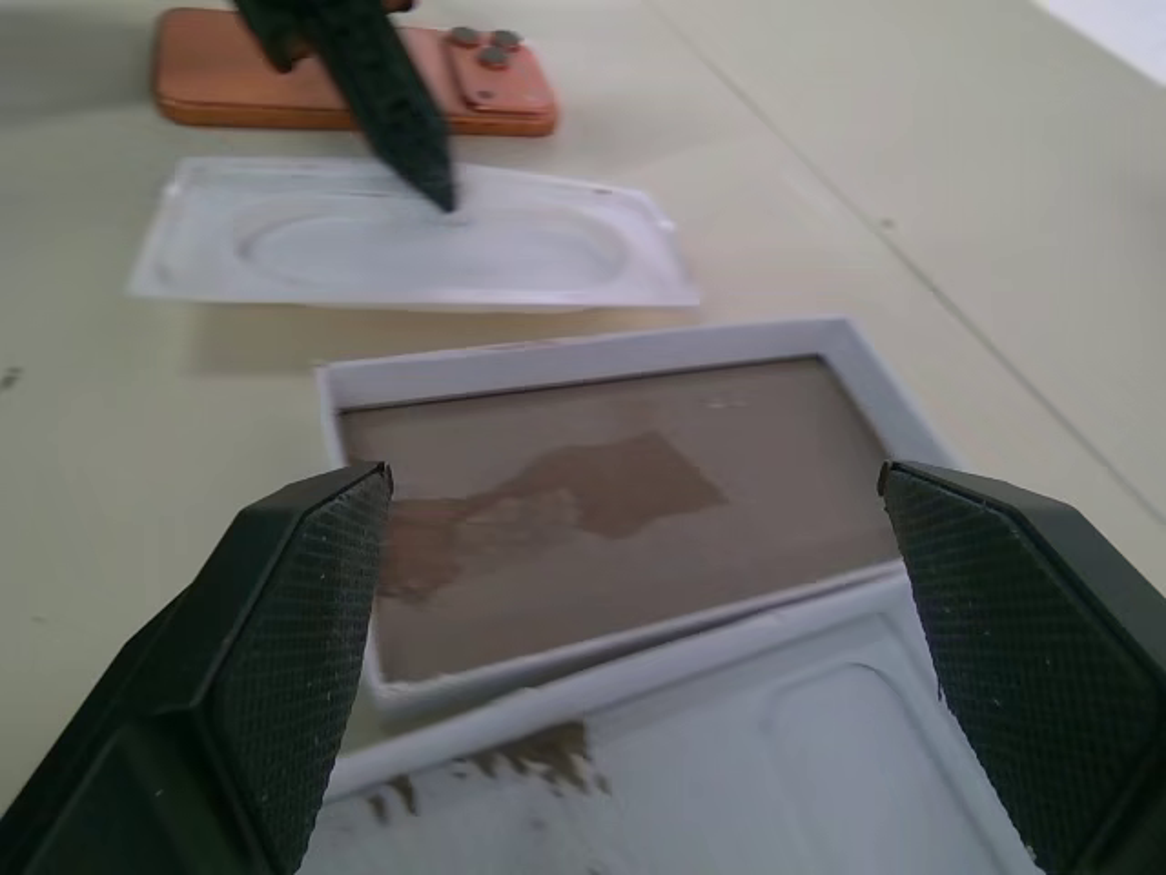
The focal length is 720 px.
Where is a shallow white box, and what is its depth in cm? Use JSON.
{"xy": [580, 360], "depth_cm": 22.9}
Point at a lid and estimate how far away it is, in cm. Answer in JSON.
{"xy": [330, 232], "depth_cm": 25.7}
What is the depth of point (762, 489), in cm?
22.2
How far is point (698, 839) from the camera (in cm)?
15.9
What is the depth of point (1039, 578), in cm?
6.7
